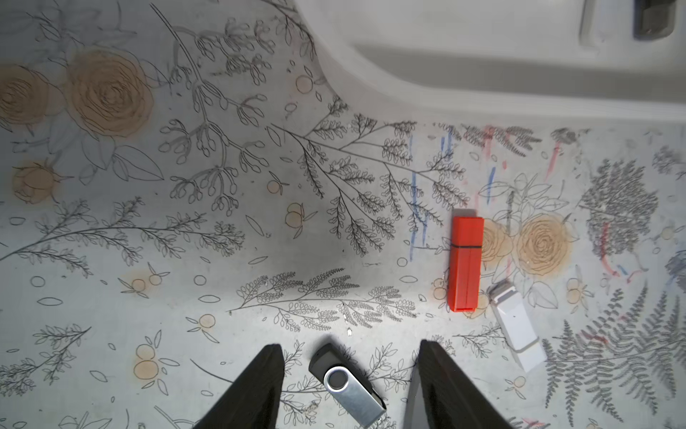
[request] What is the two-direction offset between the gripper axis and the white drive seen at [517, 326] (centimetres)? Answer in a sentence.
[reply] Go 11.2 centimeters right and 4.3 centimeters down.
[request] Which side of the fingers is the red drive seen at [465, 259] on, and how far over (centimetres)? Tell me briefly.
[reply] 7.3 centimeters right, roughly.
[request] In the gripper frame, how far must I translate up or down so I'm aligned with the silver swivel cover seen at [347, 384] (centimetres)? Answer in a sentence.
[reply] Go 6.0 centimeters down.
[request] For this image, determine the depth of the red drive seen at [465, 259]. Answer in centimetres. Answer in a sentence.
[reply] It's about 14.5 centimeters away.
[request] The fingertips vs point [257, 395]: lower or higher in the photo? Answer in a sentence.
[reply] In the photo, the fingertips appear higher than point [257, 395].
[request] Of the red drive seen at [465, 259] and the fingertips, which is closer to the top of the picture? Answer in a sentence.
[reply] The red drive seen at [465, 259] is nearer the top of the picture than the fingertips.
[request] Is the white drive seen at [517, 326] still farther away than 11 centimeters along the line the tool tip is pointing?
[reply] no
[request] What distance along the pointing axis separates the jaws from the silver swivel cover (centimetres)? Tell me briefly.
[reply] The silver swivel cover: 2.2 centimeters.
